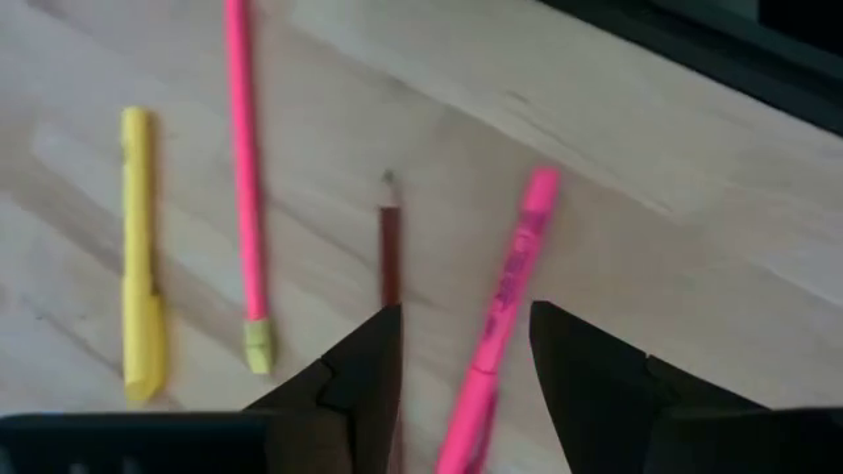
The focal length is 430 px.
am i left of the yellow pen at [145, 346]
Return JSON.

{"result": false}

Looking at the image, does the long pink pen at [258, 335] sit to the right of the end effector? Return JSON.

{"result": false}

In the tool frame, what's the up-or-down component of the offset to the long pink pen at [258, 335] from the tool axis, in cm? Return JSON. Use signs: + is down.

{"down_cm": 3.8}

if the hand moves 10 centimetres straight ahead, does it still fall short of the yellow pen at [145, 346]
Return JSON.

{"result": false}

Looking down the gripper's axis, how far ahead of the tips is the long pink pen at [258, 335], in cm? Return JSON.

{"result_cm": 5.0}

